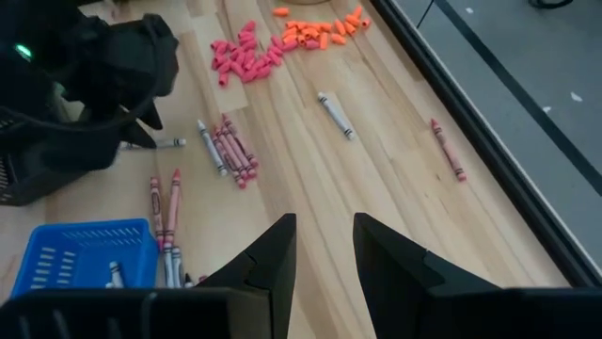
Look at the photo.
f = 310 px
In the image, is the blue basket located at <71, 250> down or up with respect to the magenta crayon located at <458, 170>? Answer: Down.
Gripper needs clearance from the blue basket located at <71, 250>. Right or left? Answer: Right.
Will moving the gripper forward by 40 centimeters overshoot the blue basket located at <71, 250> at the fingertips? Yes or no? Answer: Yes.
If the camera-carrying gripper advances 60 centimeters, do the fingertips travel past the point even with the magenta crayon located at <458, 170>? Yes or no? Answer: Yes.
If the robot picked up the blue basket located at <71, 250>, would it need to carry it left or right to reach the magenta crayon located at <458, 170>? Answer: Right.
